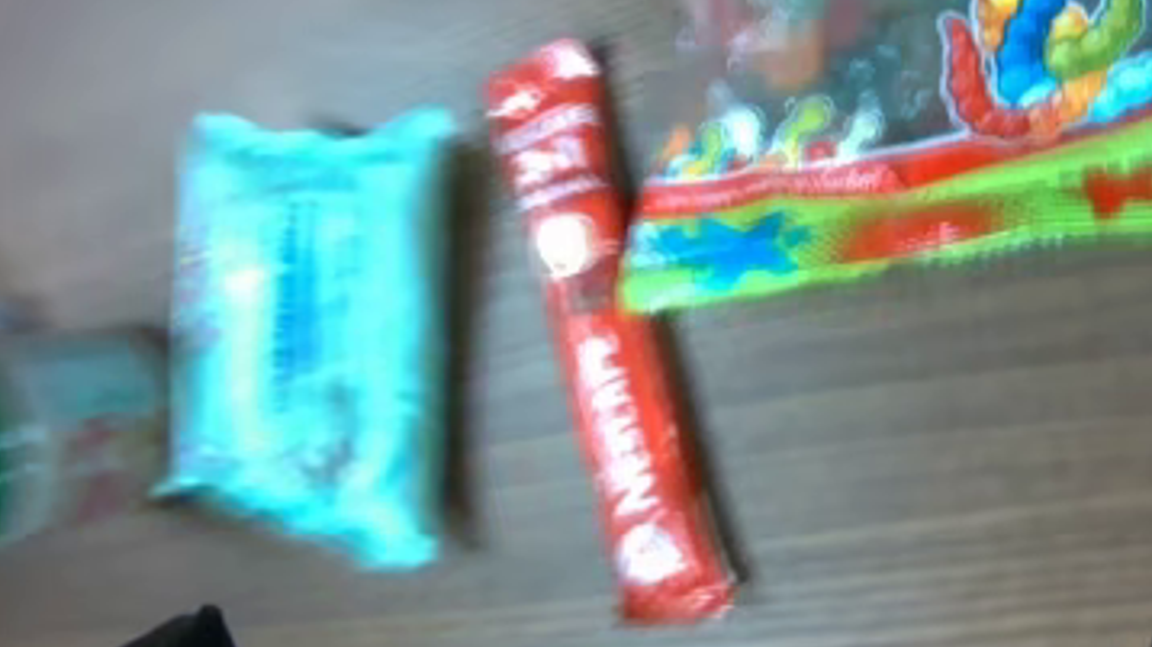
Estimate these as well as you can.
1. Is the candy bag at pixel <313, 207> more than 3 centimetres in width? (yes/no)
yes
2. Longest visible extent of the candy bag at pixel <313, 207>?
11.3 centimetres
3. How distant is the candy bag at pixel <313, 207> from the red stick sachet at pixel <548, 98>?
7.0 centimetres
